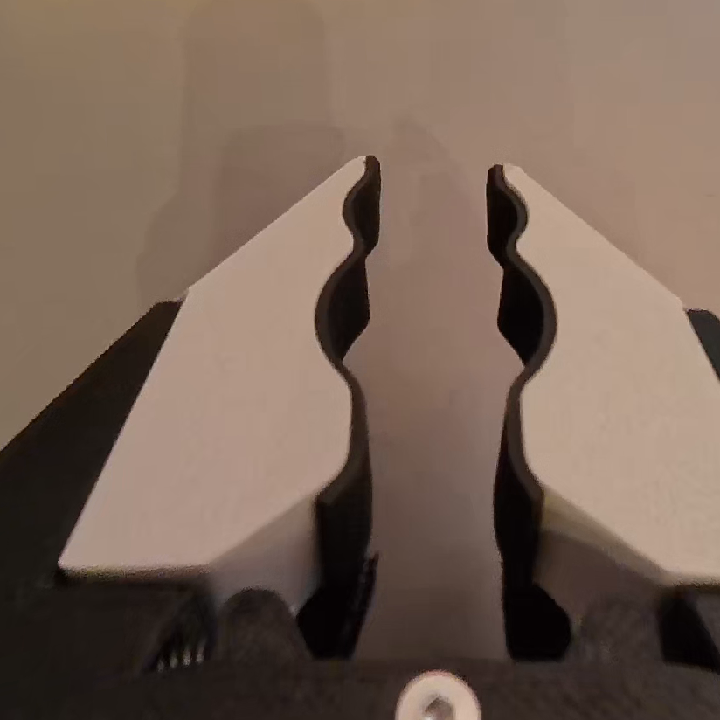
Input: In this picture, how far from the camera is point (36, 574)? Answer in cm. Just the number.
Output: 7.0
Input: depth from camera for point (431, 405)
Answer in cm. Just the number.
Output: 18.5
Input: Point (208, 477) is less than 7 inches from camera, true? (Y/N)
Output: Y.
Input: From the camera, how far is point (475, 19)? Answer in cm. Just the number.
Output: 24.7
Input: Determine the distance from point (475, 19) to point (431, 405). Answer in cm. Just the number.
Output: 15.6
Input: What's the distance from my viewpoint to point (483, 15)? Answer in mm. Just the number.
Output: 248
